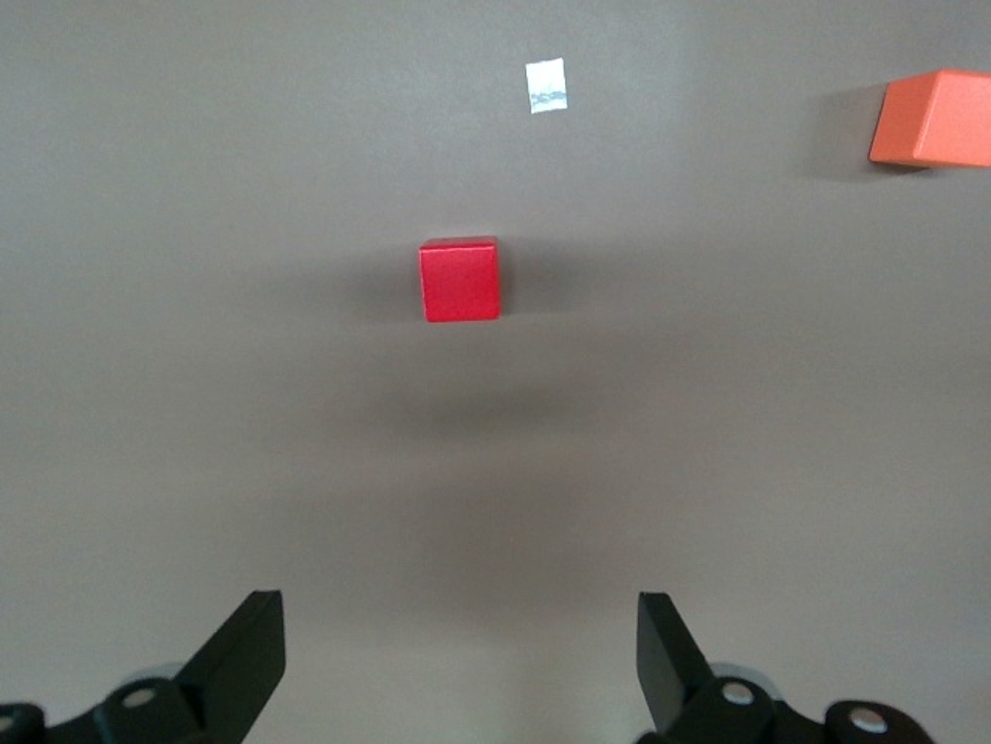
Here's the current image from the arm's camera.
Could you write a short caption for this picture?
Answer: A gripper reaches over a plain grey surface with a red block, an orange block and a small pale scrap on it.
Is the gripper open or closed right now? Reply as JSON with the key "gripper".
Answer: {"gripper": "open"}
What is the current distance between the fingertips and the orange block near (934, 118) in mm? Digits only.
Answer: 391
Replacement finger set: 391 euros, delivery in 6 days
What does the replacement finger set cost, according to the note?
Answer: 391 euros
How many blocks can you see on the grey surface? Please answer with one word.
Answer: Two
